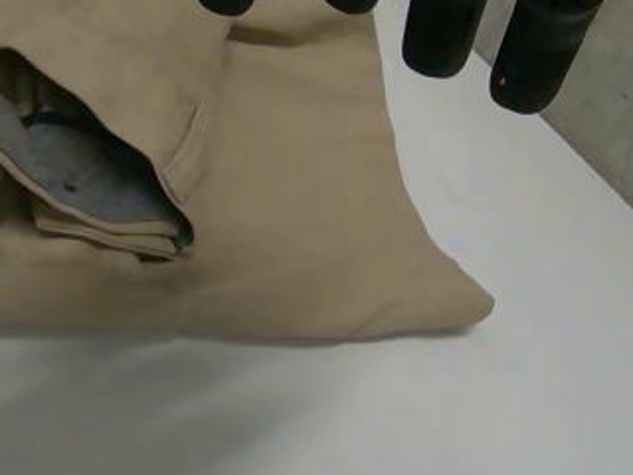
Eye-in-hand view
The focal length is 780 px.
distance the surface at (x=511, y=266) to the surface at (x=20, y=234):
29.9 cm
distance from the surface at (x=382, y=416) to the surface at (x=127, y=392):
10.8 cm
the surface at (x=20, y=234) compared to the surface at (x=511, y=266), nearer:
the surface at (x=20, y=234)
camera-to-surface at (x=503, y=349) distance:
39.3 cm
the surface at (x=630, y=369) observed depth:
46.4 cm
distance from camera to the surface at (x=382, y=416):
30.5 cm
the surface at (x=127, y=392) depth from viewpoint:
24.2 cm
